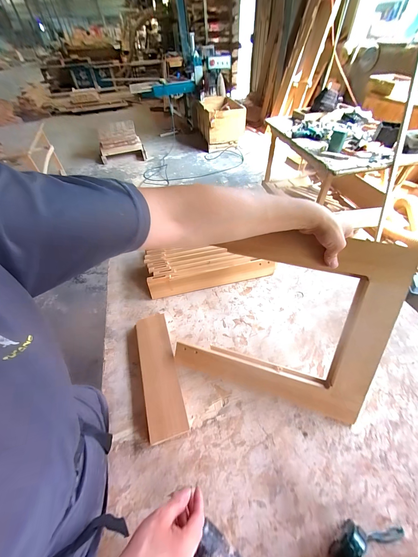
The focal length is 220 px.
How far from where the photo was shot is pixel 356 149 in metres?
1.55

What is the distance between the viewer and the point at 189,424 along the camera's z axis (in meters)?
0.51

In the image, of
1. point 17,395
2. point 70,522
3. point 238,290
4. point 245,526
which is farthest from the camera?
point 238,290

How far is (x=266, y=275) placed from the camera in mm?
808

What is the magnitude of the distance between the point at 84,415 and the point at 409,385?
2.466ft

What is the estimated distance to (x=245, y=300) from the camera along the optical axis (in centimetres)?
74.3

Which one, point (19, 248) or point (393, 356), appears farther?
point (393, 356)

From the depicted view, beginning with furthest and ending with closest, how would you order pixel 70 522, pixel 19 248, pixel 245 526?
1. pixel 245 526
2. pixel 70 522
3. pixel 19 248

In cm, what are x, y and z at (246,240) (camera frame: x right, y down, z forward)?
(8.0, -8.1, 46.8)

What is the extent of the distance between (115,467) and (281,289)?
655mm

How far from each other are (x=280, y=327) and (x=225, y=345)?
176 mm

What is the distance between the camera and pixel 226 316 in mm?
704

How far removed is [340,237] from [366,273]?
11.2 centimetres

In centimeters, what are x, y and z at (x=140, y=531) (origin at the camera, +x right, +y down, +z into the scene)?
(-9.5, 35.1, 30.4)

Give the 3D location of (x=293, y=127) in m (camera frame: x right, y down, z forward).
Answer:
(0.744, -1.338, 1.938)

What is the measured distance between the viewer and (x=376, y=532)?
1.289 ft

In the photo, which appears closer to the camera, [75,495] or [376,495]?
[75,495]

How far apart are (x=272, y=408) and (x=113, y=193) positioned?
55.9cm

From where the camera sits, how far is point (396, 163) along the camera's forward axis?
1.49 metres

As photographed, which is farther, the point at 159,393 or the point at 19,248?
the point at 159,393

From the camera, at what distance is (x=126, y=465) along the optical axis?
46.9cm

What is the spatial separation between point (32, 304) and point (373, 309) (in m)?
0.56

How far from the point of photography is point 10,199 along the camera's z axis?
19.0cm
